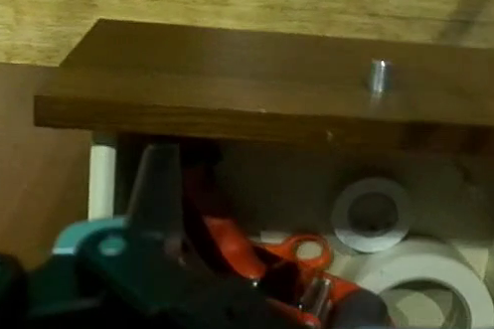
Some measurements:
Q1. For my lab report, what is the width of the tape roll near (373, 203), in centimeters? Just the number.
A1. 5.8

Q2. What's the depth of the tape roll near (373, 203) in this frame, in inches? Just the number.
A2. 21.5

